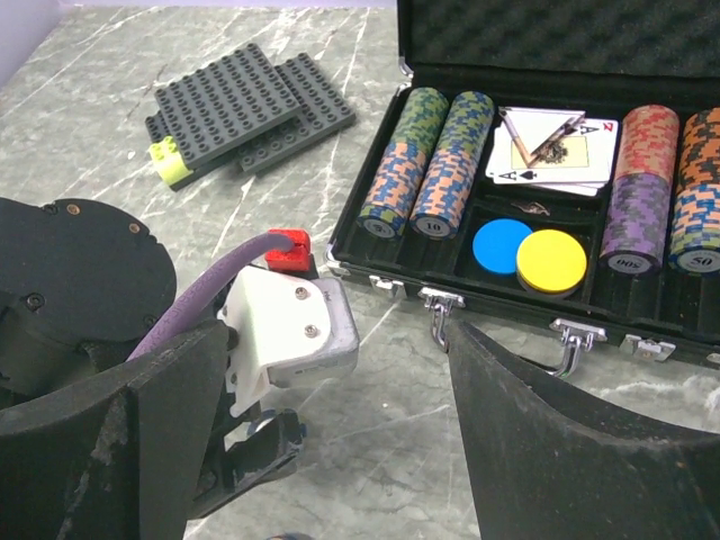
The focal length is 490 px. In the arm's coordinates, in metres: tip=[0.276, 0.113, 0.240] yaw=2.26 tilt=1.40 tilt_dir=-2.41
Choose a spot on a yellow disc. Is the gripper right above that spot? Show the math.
Yellow disc: pixel (551, 255)
Where the gripper would land: (429, 455)
Error right in the picture ≈ 0.106 m
Error up in the picture ≈ 0.135 m
Picture right, in the arm's axes = (cos(yaw), sin(yaw)) = (cos(2.26), sin(2.26)) = (-0.636, 0.772)
Picture up, in the arm's axes = (-sin(yaw), cos(yaw)) = (-0.772, -0.636)
Move = error right × picture right + error up × picture up = 0.106 × (-0.636, 0.772) + 0.135 × (-0.772, -0.636) = (-0.172, -0.004) m
Target = tip + move = (0.276, 0.113) + (-0.172, -0.004) = (0.104, 0.109) m
Distance to move = √((-0.172)² + (-0.004)²) = 0.172 m
Lined up (within 0.02 m)? 0.172 ≥ 0.02, so no
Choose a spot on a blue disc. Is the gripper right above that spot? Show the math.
Blue disc: pixel (501, 235)
Where the gripper would land: (429, 455)
Error right in the picture ≈ 0.072 m
Error up in the picture ≈ 0.163 m
Picture right, in the arm's axes = (cos(yaw), sin(yaw)) = (cos(2.26), sin(2.26)) = (-0.636, 0.772)
Picture up, in the arm's axes = (-sin(yaw), cos(yaw)) = (-0.772, -0.636)
Move = error right × picture right + error up × picture up = 0.072 × (-0.636, 0.772) + 0.163 × (-0.772, -0.636) = (-0.172, -0.048) m
Target = tip + move = (0.276, 0.113) + (-0.172, -0.048) = (0.104, 0.065) m
Distance to move = √((-0.172)² + (-0.048)²) = 0.179 m
Lined up (within 0.02 m)? 0.179 ≥ 0.02, so no
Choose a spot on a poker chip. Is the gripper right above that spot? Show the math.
Poker chip: pixel (451, 171)
Where the gripper would land: (429, 455)
Error right in the picture ≈ 0.040 m
Error up in the picture ≈ 0.208 m
Picture right, in the arm's axes = (cos(yaw), sin(yaw)) = (cos(2.26), sin(2.26)) = (-0.636, 0.772)
Picture up, in the arm's axes = (-sin(yaw), cos(yaw)) = (-0.772, -0.636)
Move = error right × picture right + error up × picture up = 0.040 × (-0.636, 0.772) + 0.208 × (-0.772, -0.636) = (-0.186, -0.101) m
Target = tip + move = (0.276, 0.113) + (-0.186, -0.101) = (0.090, 0.012) m
Distance to move = √((-0.186)² + (-0.101)²) = 0.212 m
Lined up (within 0.02 m)? 0.212 ≥ 0.02, so no
